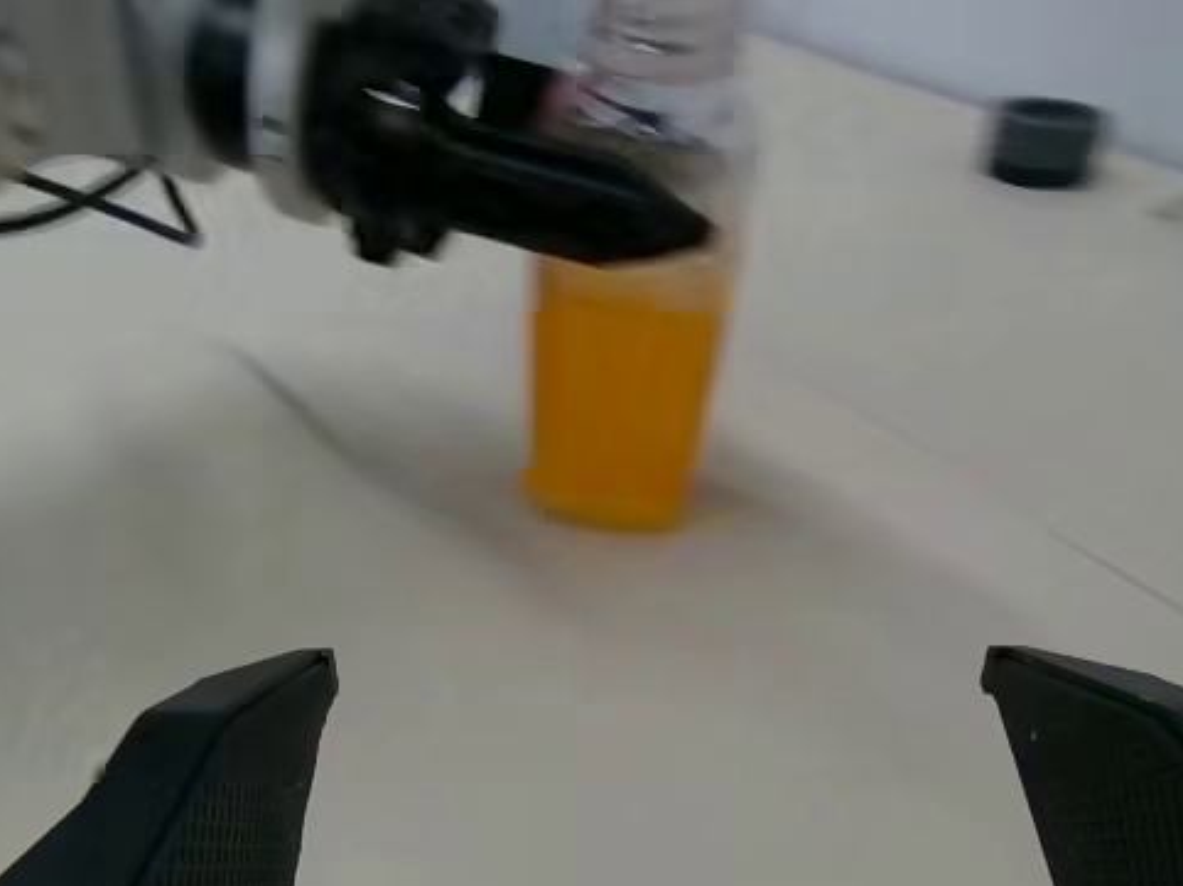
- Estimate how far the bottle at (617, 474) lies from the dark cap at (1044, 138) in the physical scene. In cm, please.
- ~42.7 cm
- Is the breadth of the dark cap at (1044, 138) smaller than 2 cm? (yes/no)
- no
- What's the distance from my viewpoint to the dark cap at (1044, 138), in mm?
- Close to 559 mm.
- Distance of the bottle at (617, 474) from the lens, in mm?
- Close to 311 mm.
